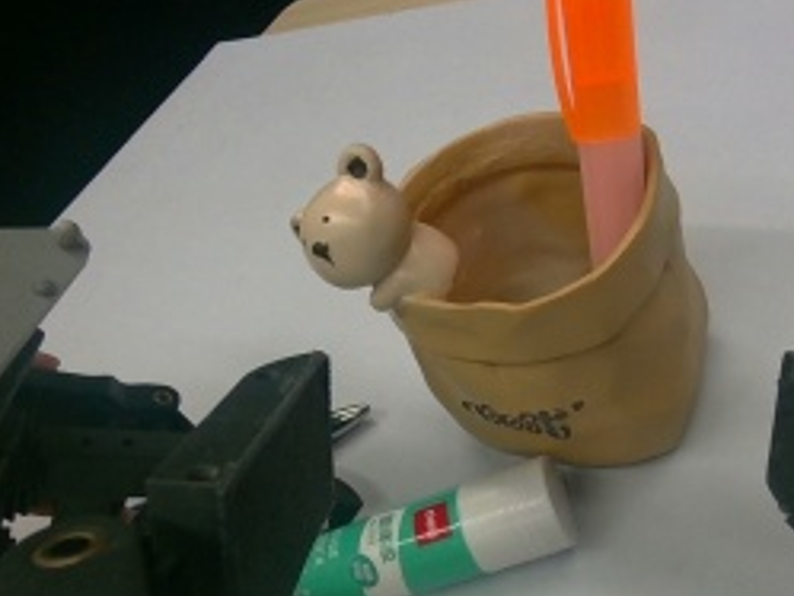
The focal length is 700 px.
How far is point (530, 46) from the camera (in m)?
0.359
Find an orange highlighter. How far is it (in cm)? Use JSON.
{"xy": [591, 39], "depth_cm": 12.9}
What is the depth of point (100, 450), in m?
0.181
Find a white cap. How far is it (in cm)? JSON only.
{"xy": [518, 521], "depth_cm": 17.8}
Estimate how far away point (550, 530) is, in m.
0.178
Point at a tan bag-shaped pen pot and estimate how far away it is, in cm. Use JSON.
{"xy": [559, 345], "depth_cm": 15.3}
